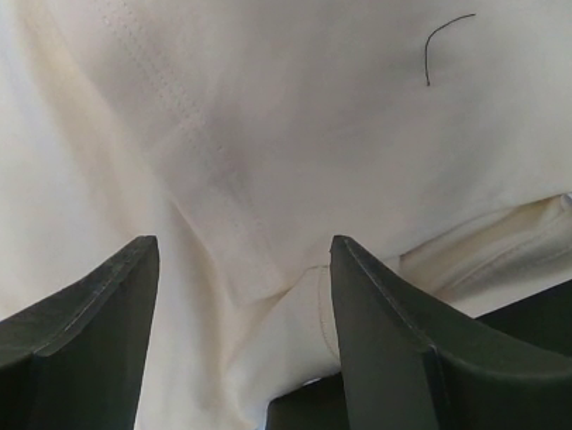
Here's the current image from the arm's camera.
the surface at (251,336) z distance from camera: 21.5 cm
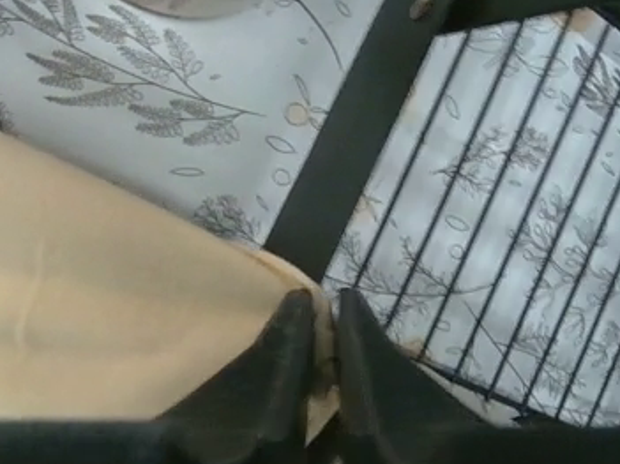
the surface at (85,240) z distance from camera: 19.5 cm
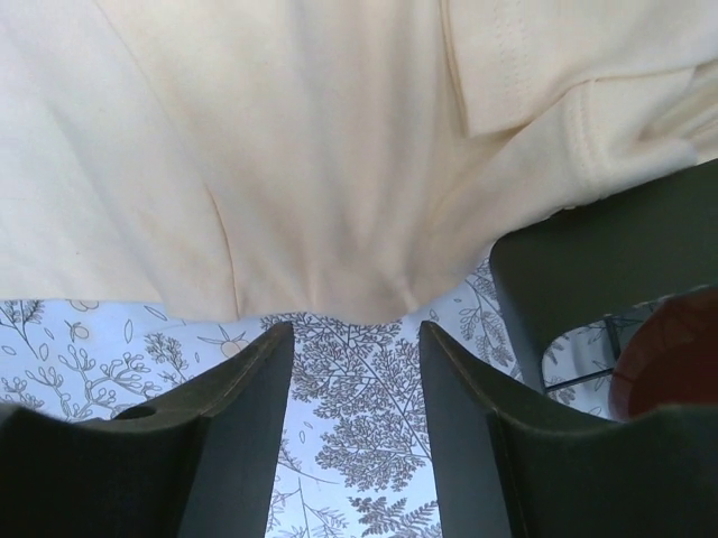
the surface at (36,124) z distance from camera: 15.3 cm
